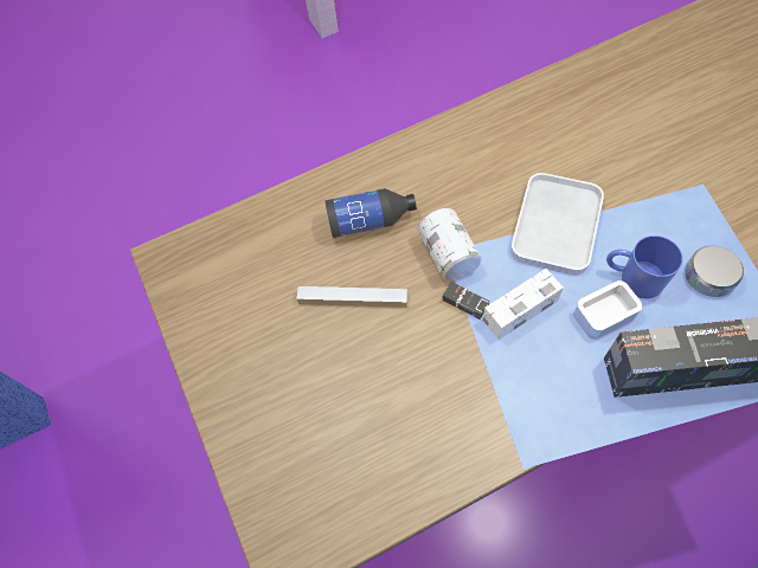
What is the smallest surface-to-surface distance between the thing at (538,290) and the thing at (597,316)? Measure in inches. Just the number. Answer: 1.2
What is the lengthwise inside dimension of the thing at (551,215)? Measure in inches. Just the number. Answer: 7.1
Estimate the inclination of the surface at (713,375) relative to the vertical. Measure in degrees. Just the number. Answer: 0
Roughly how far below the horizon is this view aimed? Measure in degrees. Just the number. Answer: 62
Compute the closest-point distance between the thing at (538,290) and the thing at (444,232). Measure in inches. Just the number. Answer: 3.0
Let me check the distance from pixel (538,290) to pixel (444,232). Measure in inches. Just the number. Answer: 7.2
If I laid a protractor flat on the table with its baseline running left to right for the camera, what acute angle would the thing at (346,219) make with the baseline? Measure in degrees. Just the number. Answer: 11
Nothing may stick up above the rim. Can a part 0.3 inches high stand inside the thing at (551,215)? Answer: yes
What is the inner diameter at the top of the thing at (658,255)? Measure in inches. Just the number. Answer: 2.9
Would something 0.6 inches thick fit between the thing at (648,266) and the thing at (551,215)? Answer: yes
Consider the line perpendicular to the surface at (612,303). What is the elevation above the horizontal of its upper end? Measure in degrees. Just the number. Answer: 89
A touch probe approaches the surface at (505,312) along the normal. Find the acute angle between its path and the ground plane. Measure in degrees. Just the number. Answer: 90
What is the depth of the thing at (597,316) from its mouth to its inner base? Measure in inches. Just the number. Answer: 1.2
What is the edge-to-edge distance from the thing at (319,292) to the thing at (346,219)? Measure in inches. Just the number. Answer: 3.8
